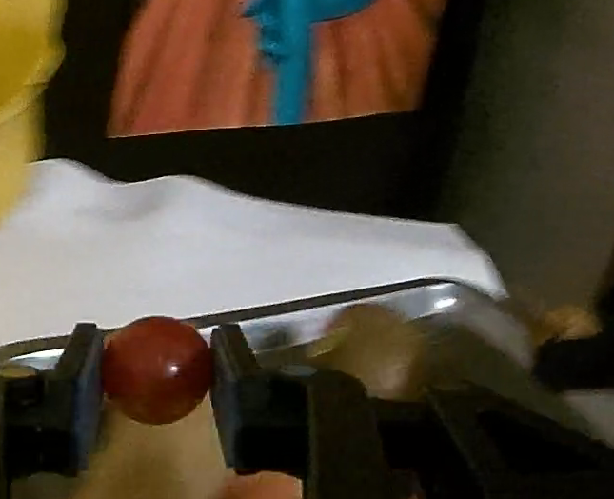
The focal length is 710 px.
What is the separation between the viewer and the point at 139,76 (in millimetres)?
780

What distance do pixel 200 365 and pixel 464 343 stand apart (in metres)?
0.288

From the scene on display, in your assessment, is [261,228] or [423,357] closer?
[423,357]

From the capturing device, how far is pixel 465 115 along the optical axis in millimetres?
1615

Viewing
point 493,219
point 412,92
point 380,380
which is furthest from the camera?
point 493,219

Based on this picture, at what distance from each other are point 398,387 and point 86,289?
0.595 ft

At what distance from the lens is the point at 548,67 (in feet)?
4.362

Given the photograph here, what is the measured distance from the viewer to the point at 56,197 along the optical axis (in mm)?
447

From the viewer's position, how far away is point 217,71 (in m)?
0.861

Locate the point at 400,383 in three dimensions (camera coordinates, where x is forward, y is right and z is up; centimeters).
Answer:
(29.7, 4.1, -5.7)

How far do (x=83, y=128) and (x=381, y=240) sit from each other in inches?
16.50

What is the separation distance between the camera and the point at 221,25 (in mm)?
826

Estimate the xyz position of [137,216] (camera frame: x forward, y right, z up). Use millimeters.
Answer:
(452, -110, 21)

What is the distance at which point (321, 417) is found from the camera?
0.313ft

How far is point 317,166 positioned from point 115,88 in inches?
15.84

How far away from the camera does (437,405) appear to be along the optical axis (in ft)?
0.322

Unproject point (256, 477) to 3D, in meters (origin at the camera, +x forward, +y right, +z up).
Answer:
(0.205, -0.013, -0.069)

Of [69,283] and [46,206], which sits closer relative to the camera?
[69,283]

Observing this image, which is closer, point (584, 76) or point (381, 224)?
point (381, 224)

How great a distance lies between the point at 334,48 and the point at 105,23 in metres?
0.378

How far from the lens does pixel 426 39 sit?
1139 millimetres

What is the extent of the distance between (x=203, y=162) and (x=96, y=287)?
562 millimetres

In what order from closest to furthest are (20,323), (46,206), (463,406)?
1. (463,406)
2. (20,323)
3. (46,206)
